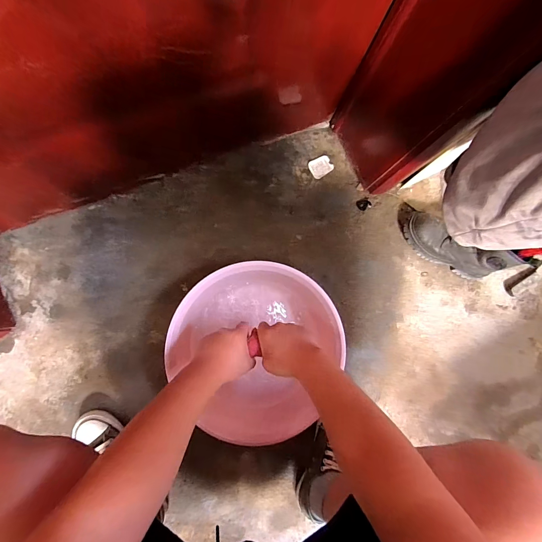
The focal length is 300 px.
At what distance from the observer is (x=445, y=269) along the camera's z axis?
806mm

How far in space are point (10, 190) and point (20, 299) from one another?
0.24 metres

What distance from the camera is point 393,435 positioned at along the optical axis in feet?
1.17

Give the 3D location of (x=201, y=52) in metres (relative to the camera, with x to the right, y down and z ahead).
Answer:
(-0.104, -0.328, 0.454)

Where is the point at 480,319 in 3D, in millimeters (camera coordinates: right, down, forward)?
(558, 128, 805)

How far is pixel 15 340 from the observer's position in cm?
66.9

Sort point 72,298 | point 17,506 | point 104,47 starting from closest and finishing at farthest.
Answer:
point 17,506 → point 104,47 → point 72,298

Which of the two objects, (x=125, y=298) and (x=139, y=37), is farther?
(x=125, y=298)

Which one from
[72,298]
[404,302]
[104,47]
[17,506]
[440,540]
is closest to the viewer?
[440,540]

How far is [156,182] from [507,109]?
67.2cm

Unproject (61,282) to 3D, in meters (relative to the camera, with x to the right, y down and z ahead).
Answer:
(-0.483, 0.027, 0.697)

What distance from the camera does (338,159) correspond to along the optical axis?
31.67 inches

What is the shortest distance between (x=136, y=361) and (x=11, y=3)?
0.61m

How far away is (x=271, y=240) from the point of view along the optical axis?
77.3cm

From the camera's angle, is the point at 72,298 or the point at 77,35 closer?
the point at 77,35

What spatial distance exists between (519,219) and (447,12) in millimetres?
327

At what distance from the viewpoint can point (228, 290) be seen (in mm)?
705

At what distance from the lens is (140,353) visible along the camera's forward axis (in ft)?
2.27

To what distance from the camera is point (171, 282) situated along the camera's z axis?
2.411 ft

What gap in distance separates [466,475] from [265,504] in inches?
20.52

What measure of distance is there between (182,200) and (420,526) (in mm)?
717

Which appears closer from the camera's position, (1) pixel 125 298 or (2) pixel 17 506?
(2) pixel 17 506

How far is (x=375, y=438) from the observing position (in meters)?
0.35
